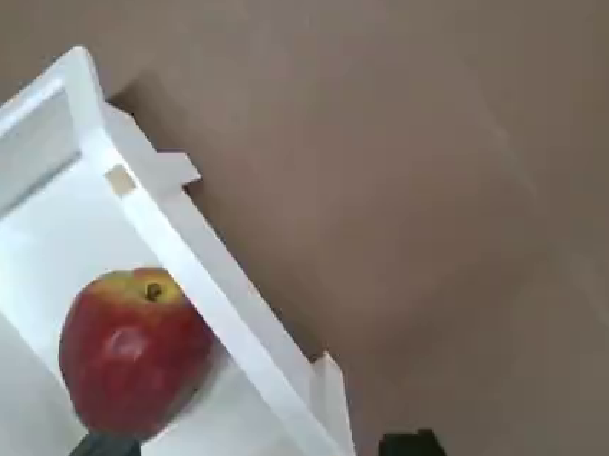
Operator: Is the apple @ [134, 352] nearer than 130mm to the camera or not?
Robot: No.
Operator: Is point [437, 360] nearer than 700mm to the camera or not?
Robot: Yes.
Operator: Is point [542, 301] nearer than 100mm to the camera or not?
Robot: No.
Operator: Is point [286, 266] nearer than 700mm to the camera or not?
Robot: Yes.
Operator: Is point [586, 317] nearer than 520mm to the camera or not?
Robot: Yes.
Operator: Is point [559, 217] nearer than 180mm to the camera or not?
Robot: No.
